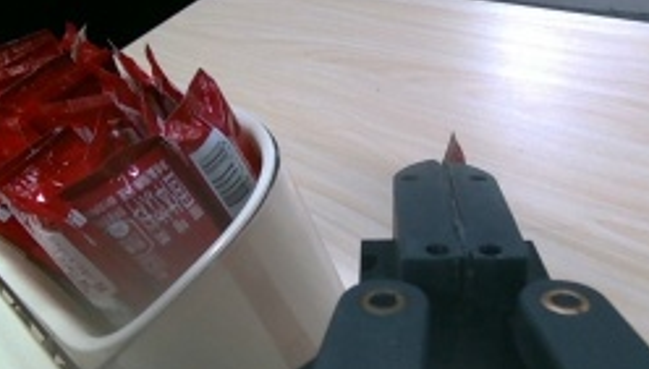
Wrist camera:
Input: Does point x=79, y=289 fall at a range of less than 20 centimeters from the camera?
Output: yes
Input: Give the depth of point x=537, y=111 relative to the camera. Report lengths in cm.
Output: roughly 34.1 centimeters
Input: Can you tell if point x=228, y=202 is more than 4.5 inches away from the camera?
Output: yes
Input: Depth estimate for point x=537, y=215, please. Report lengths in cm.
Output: roughly 28.5 centimeters
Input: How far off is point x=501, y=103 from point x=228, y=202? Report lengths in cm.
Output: roughly 25.0 centimeters
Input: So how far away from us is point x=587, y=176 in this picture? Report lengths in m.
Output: roughly 0.291 meters
